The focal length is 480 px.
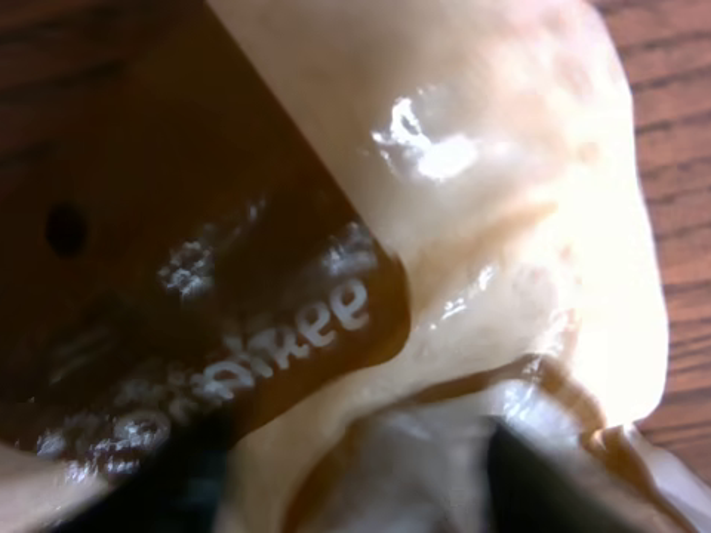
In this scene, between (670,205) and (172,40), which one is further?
(670,205)

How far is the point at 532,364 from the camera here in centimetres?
10.2

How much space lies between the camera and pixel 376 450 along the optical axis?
10.1 centimetres

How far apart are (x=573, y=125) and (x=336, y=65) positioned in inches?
1.67

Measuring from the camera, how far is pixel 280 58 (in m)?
0.071

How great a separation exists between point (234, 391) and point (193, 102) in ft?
0.172

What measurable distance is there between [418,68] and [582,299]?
0.058m

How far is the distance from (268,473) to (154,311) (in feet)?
0.139

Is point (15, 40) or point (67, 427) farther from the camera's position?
point (67, 427)

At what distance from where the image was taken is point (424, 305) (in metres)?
0.091

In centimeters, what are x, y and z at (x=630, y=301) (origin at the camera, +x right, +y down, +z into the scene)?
(5.8, 0.7, 10.2)

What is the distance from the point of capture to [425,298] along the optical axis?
9.1 cm

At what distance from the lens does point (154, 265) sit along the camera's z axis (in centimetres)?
8.0

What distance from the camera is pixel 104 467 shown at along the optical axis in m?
0.090

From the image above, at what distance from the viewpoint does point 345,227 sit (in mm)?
84

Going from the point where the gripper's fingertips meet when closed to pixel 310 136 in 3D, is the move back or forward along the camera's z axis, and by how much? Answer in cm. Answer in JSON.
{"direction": "back", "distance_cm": 1.8}

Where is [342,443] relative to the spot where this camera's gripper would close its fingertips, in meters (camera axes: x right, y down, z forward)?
(0.000, 0.003, 0.005)

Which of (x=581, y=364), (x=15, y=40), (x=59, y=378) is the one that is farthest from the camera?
(x=581, y=364)

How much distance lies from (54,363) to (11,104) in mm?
44

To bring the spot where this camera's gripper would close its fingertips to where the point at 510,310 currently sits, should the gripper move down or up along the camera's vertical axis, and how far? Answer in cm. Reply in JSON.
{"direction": "up", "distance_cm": 2.5}

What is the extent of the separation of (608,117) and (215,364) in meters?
0.083

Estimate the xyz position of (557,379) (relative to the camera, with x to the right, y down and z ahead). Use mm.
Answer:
(44, 25, 106)

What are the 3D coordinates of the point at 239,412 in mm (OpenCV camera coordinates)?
(-23, 29, 93)

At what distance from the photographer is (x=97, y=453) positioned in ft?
0.294

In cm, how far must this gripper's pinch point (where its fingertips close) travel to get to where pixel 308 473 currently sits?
1.3

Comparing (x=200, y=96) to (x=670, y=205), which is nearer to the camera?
(x=200, y=96)

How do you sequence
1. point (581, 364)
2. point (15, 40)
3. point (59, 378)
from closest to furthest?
point (15, 40) < point (59, 378) < point (581, 364)
